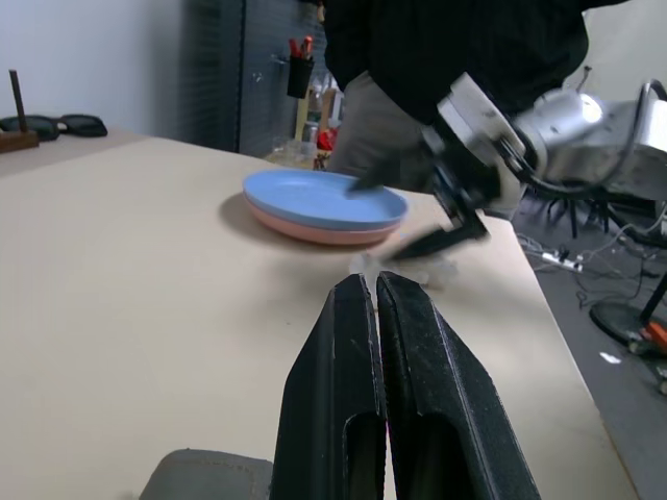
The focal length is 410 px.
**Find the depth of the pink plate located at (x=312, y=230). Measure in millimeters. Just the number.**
409

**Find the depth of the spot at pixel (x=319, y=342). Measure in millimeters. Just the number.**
71

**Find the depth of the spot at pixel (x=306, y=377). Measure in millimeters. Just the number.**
64

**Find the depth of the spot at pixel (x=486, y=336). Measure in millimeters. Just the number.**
325

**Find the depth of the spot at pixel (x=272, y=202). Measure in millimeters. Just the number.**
479

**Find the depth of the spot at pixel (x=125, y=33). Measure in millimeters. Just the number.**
858

